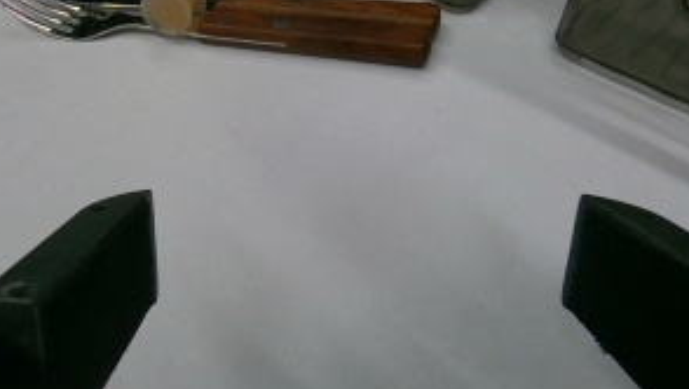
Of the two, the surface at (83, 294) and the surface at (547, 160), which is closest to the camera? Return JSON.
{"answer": "surface at (83, 294)"}
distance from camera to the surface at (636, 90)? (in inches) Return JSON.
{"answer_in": 7.6}
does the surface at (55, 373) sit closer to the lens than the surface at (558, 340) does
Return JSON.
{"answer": true}
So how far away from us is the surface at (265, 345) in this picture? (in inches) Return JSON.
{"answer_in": 5.4}
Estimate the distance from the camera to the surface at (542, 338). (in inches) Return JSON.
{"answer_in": 5.4}
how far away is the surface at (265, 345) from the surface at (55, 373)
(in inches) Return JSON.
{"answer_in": 3.2}
